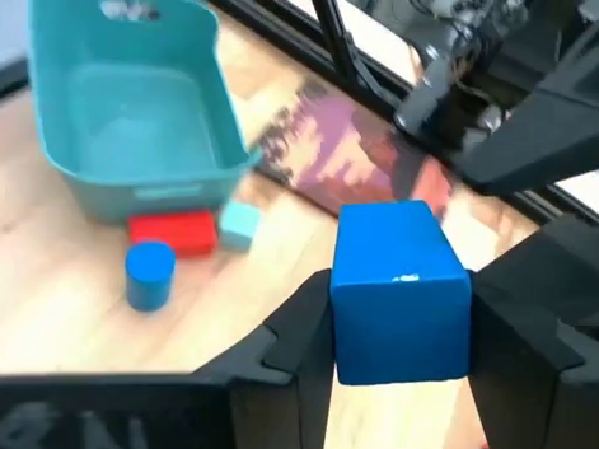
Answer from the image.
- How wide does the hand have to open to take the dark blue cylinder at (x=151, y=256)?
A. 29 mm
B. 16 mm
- A. 29 mm
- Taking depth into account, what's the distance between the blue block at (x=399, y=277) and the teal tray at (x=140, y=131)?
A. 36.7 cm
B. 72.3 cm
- A. 36.7 cm
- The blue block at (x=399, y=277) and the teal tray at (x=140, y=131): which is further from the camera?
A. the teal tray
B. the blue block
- A. the teal tray
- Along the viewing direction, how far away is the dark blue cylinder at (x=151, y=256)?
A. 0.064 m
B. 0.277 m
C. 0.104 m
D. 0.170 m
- B. 0.277 m
